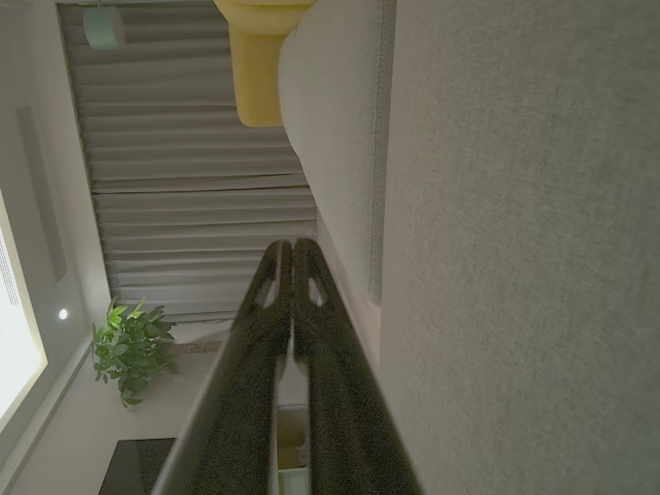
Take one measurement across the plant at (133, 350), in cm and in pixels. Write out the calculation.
True span ≈ 71.3 cm
Opposite edges: (130, 313), (138, 402)
Span in pixels = √((138 - 130)² + (402 - 313)²) = 89 px
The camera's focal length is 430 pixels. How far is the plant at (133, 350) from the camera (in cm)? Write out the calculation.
Depth = focal length × true span / span in pixels = 430 × 71.3 / 89 = 344.5 cm
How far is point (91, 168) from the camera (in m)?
3.771
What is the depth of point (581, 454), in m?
0.152
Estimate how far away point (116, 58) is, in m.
3.470
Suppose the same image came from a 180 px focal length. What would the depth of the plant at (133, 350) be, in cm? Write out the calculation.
Depth = focal length × true span / span in pixels = 180 × 71.3 / 89 = 144.2 cm
